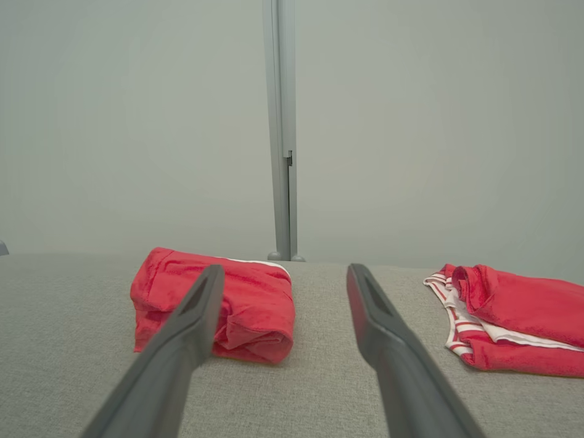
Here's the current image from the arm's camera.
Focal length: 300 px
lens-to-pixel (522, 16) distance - 23 inches
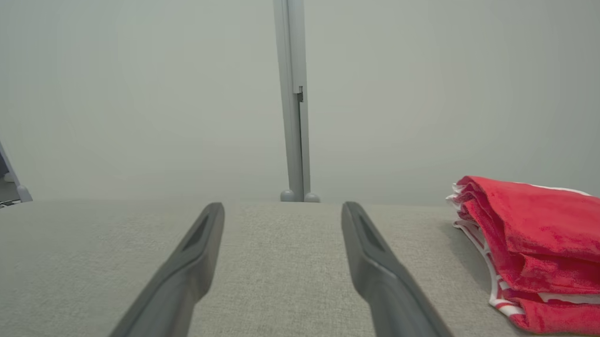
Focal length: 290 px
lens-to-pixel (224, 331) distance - 8 inches
